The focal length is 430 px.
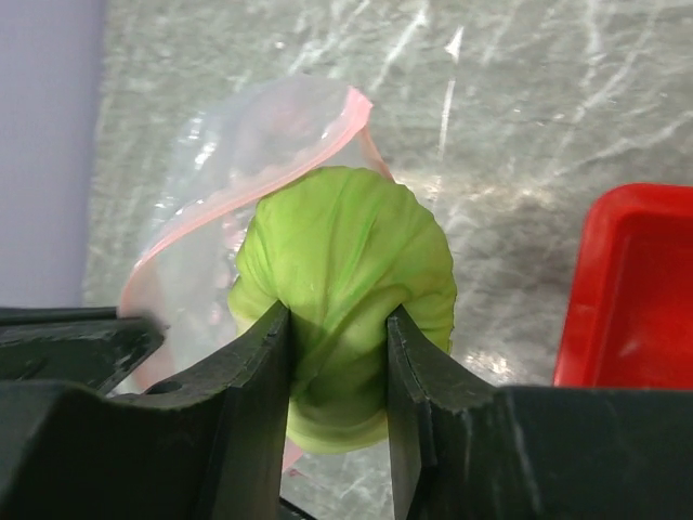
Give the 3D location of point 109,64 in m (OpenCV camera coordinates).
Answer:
(-0.327, -0.258, 0.561)

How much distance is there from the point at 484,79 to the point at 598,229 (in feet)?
0.513

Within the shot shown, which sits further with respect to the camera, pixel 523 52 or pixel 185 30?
pixel 185 30

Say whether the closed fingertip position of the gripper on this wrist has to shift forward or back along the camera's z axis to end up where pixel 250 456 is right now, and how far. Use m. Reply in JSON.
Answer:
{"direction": "back", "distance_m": 0.065}

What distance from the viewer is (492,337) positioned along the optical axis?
0.303 metres

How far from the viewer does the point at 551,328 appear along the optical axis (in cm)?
28.2

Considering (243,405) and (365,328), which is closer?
(243,405)

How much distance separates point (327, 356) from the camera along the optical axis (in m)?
0.124

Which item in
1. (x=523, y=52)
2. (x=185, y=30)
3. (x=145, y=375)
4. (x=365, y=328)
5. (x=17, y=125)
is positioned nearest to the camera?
(x=365, y=328)

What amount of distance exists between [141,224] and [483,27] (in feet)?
1.444

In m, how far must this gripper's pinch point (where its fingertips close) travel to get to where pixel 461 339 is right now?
0.190

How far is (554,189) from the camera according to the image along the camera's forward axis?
0.280 metres

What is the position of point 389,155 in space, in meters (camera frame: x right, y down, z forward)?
(0.028, -0.083, 0.344)

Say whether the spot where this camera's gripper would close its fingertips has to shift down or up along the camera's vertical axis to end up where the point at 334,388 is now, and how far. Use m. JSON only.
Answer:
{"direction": "down", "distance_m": 0.020}

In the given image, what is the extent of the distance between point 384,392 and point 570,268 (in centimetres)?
19.8

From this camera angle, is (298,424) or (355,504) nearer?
(298,424)

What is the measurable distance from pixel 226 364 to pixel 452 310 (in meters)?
0.086

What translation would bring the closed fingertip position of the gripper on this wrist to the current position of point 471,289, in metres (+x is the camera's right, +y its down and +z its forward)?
(0.090, 0.005, 0.161)

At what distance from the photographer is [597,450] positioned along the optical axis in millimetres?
30

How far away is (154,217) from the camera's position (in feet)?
1.675

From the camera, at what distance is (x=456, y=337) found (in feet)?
1.037

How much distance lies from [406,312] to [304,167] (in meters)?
0.059

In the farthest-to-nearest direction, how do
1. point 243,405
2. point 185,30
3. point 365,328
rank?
point 185,30 > point 365,328 > point 243,405

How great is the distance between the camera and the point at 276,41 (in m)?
0.406

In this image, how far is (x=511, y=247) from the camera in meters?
0.295

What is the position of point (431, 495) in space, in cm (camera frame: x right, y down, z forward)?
(1.2, 3.8, 6.8)

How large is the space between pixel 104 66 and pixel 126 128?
0.346 feet
